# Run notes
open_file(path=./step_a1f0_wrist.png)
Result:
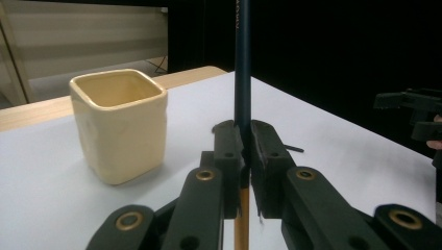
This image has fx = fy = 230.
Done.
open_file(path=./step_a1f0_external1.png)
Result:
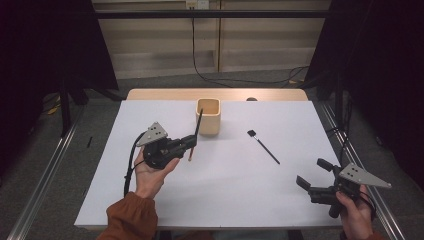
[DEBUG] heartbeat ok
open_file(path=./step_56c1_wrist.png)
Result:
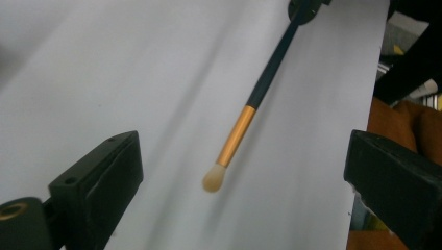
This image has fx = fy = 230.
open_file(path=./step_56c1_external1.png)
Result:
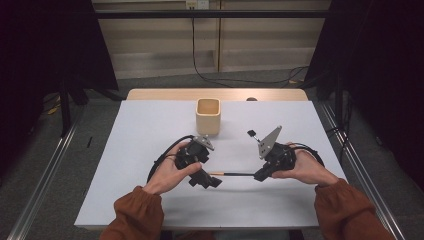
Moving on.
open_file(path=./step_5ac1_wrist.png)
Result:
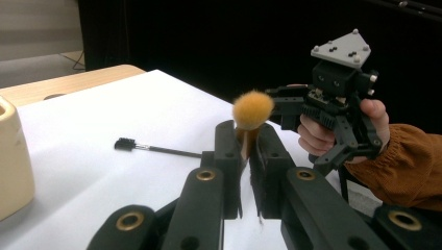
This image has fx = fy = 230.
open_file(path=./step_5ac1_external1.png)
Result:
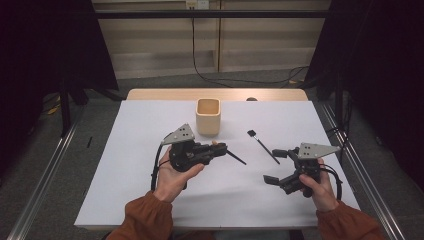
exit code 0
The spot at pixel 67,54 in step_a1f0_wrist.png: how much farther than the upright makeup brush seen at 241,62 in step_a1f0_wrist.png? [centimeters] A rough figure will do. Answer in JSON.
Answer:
{"result_cm": 121}
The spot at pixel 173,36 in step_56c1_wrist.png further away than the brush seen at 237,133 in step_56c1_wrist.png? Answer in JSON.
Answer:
{"result": true}
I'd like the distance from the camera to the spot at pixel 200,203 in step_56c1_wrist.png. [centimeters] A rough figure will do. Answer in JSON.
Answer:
{"result_cm": 17}
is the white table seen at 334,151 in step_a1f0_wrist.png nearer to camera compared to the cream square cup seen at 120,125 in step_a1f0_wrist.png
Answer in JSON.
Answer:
{"result": false}
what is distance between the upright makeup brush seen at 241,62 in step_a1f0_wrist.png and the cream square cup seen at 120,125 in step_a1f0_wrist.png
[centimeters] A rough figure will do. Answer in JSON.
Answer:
{"result_cm": 17}
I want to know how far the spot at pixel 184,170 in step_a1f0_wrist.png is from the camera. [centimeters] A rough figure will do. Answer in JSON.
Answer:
{"result_cm": 31}
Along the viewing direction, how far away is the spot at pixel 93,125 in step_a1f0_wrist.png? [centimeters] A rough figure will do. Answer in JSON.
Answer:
{"result_cm": 21}
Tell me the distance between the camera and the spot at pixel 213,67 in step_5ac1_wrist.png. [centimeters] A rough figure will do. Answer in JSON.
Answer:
{"result_cm": 118}
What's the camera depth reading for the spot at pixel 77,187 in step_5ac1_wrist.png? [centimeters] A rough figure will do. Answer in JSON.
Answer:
{"result_cm": 26}
